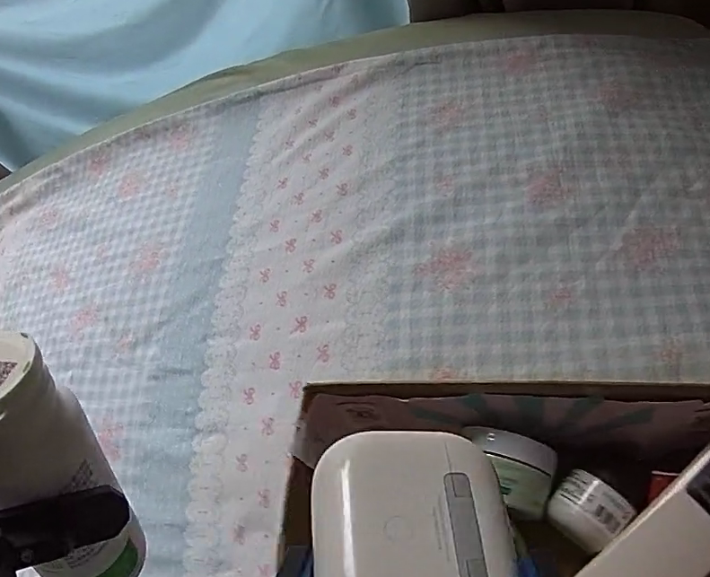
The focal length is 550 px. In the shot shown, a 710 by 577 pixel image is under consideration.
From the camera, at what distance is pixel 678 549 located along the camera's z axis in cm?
24.2

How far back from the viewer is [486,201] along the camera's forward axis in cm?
49.1

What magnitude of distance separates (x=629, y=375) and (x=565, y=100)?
1.042ft

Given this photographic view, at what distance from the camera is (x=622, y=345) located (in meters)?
0.378

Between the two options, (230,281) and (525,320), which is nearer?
(525,320)

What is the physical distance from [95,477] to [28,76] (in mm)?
1205

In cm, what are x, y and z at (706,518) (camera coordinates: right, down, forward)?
(19.7, 11.9, 24.2)

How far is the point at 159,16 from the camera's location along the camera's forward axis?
920 millimetres

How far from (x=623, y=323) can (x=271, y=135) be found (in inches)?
17.90

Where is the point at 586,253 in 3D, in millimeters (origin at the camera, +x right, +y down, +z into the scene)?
(189, -36, 431)

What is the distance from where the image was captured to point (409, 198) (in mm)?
524

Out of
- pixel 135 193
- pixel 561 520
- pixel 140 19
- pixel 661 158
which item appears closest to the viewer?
pixel 561 520

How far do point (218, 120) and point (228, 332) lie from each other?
1.099 ft

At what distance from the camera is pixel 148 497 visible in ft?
1.492

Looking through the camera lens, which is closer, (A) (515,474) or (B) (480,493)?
(B) (480,493)

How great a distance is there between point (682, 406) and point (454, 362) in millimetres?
187

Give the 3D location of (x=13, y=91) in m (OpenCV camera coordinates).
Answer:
(-0.774, -0.499, 1.033)

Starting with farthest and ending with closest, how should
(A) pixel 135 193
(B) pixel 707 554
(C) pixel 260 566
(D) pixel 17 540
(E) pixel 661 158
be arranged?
(A) pixel 135 193
(E) pixel 661 158
(C) pixel 260 566
(B) pixel 707 554
(D) pixel 17 540

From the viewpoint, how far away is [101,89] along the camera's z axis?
1.054 metres

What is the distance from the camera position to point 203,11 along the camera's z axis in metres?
0.916

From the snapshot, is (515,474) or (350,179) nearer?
(515,474)

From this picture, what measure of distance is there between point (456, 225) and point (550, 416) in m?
0.224

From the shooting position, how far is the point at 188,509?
0.436 m
